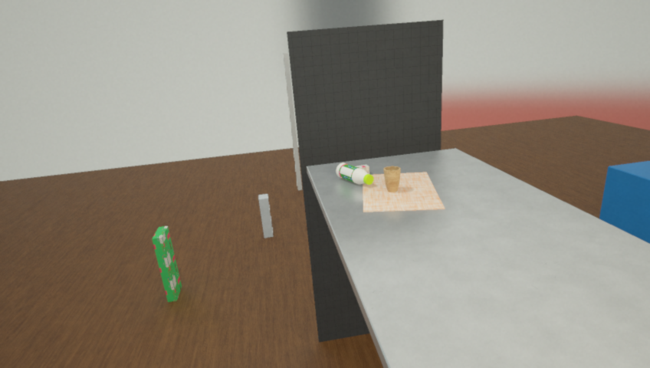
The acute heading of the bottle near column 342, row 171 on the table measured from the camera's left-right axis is 56°.
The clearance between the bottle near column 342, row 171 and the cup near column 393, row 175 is 4.7 centimeters.
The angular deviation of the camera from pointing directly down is 71°.
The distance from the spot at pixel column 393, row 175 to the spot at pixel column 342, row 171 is 19.8 centimeters.
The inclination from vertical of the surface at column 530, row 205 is 90°.
